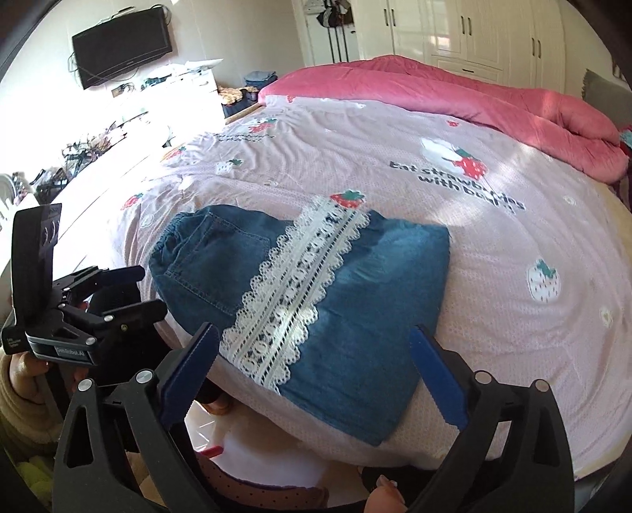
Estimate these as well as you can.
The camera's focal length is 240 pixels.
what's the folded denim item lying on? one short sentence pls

The folded denim item is lying on the bed.

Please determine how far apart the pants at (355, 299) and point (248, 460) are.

61.3 centimeters

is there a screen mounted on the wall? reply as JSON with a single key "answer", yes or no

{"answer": "yes"}

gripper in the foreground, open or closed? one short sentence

The gripper is open.

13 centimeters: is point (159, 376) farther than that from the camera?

no

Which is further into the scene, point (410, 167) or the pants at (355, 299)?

point (410, 167)

